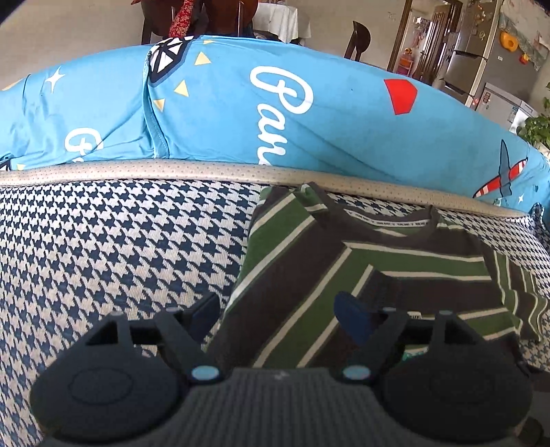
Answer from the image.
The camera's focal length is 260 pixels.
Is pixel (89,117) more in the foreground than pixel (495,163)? yep
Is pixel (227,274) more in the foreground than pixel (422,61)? yep
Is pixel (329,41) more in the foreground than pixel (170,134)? nope
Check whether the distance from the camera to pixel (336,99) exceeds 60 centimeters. nope
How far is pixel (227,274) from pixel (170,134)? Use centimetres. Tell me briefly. Roughly 20.6 centimeters in a straight line.
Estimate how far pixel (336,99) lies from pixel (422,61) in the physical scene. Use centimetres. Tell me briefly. Somewhere around 456.3 centimeters.
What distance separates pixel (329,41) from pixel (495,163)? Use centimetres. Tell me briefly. About 341.6 centimeters.
